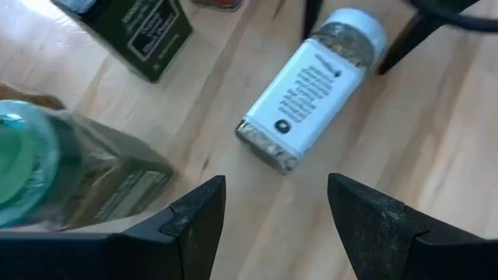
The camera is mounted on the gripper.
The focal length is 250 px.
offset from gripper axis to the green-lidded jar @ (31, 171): Left by 8.2 cm, up by 1.8 cm
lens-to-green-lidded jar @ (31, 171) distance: 8.2 cm
